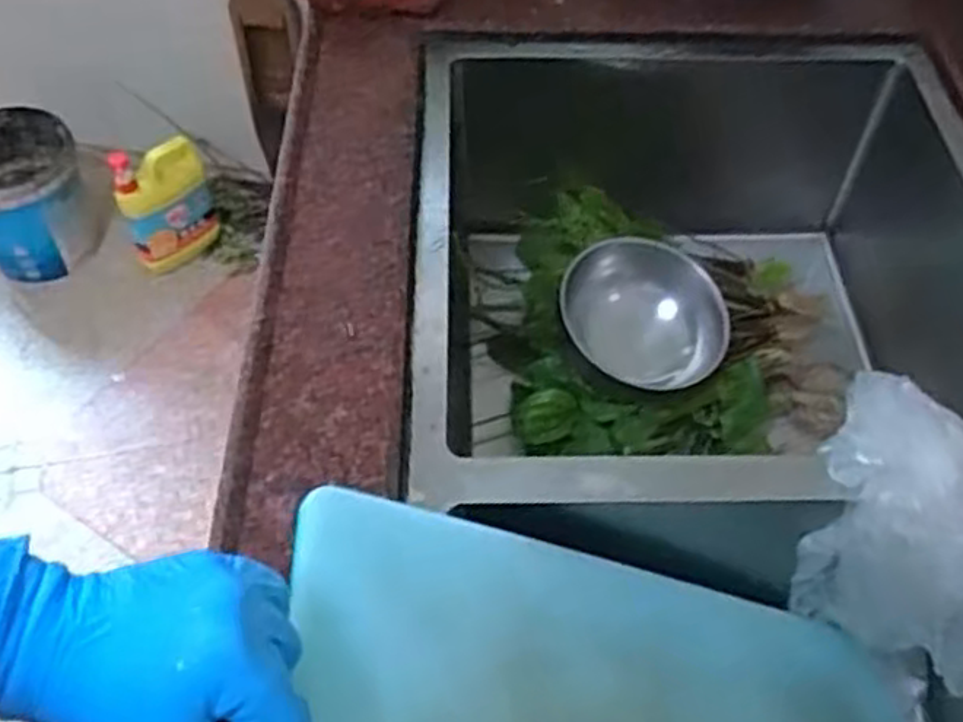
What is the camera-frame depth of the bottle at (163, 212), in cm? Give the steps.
Opposite edges: (153, 146), (183, 265)
True size across the view: about 20.6 cm
Size in pixels = sqrt((183 - 153)^2 + (265 - 146)^2) = 123 px
Focal length: about 970 px
Depth = focal length * true size / size in pixels = 970 * 20.6 / 123 = 162.5 cm
